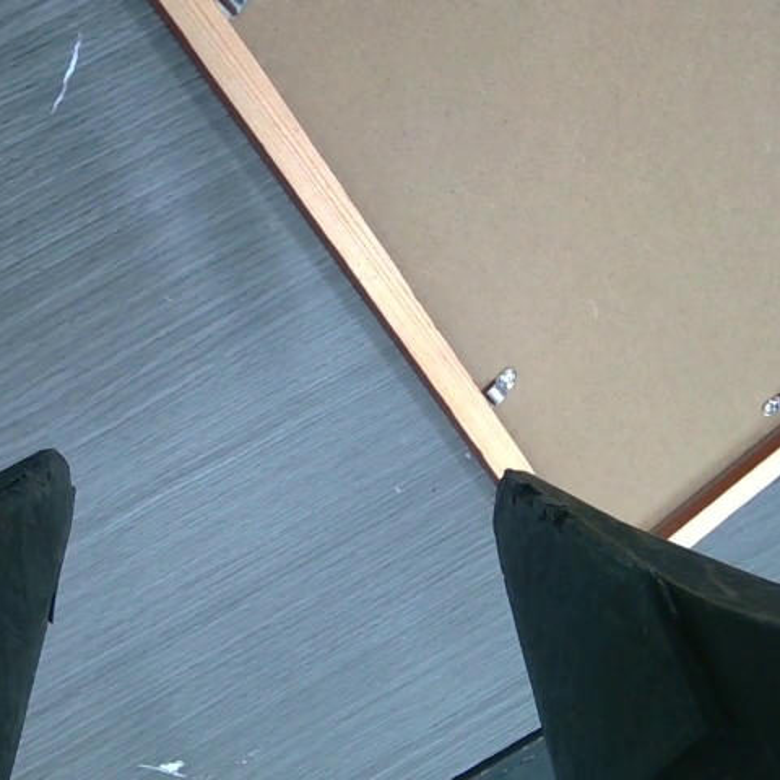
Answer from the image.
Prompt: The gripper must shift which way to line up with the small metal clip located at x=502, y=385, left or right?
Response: Right

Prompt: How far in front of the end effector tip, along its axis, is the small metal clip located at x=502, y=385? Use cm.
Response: Roughly 10.9 cm

